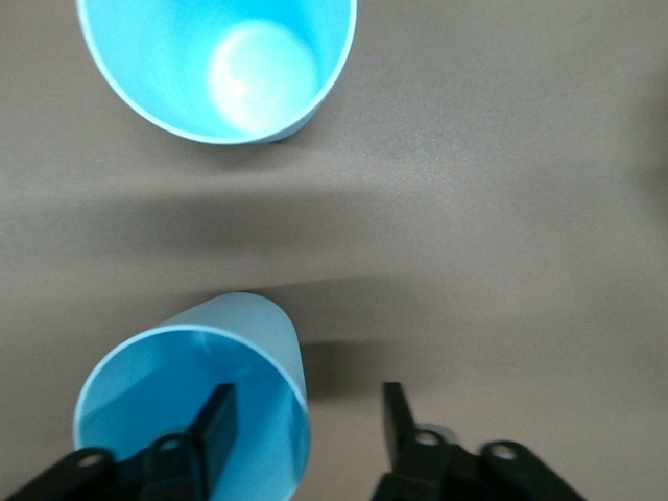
(1) Camera-wise, pixel (146, 453) or pixel (254, 265), which is closer?
Solution: pixel (146, 453)
(2) For this image, determine the depth of pixel (116, 27). Answer in centimeters. Digits only.
Solution: 13.1
(3) Roughly how far is pixel (241, 252) from pixel (146, 453) in the actual scene? Answer in centimeters. Digits only.
Solution: 11.7
(4) Can you estimate how far pixel (254, 265) is from pixel (337, 374)? Answer in centimeters. Digits only.
Solution: 7.6
